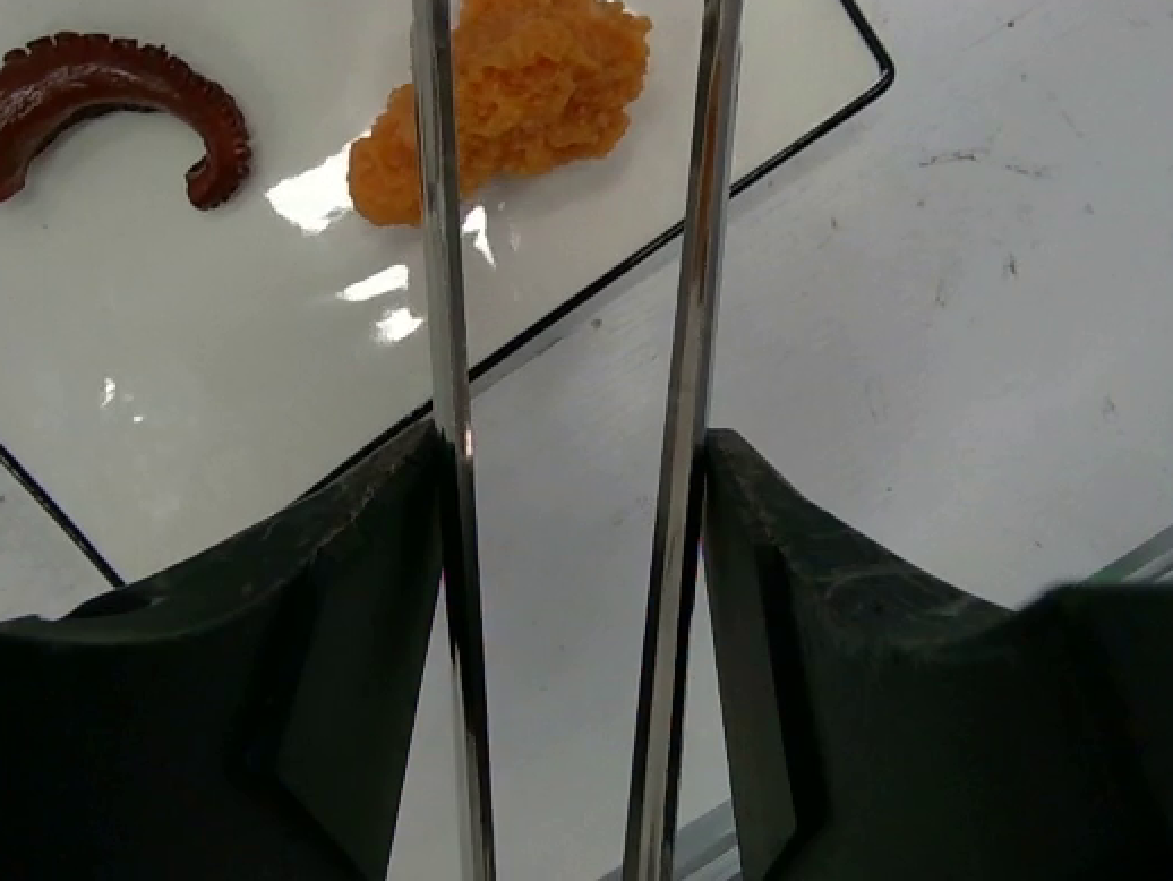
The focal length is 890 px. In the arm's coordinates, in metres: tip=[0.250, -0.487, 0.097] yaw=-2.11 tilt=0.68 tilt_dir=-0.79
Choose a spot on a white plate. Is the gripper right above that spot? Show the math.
White plate: at (177, 365)
Going straight down, the gripper lands at: (533, 352)
Error right in the picture ≈ -0.082 m
Error up in the picture ≈ 0.000 m
Picture right, in the arm's axes = (cos(yaw), sin(yaw)) = (cos(-2.11), sin(-2.11)) = (-0.513, -0.858)
Picture up, in the arm's axes = (-sin(yaw), cos(yaw)) = (0.858, -0.513)
Move = error right × picture right + error up × picture up = -0.082 × (-0.513, -0.858) + 0.000 × (0.858, -0.513) = (0.042, 0.070) m
Goal = tip + move = (0.250, -0.487) + (0.042, 0.070) = (0.292, -0.417) m
Length of the move = √(0.042² + 0.070²) = 0.082 m
Lined up (within 0.02 m)? 0.082 ≥ 0.02, so no
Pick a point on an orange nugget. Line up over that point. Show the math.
Orange nugget: at (549, 60)
Going straight down, the gripper lands at: (533, 352)
Error right in the picture ≈ 0.001 m
Error up in the picture ≈ 0.065 m
Picture right, in the arm's axes = (cos(yaw), sin(yaw)) = (cos(-2.11), sin(-2.11)) = (-0.513, -0.858)
Picture up, in the arm's axes = (-sin(yaw), cos(yaw)) = (0.858, -0.513)
Move = error right × picture right + error up × picture up = 0.001 × (-0.513, -0.858) + 0.065 × (0.858, -0.513) = (0.055, -0.034) m
Goal = tip + move = (0.250, -0.487) + (0.055, -0.034) = (0.305, -0.521) m
Length of the move = √(0.055² + (-0.034)²) = 0.065 m
Already lined up (within 0.02 m)? 0.065 ≥ 0.02, so no
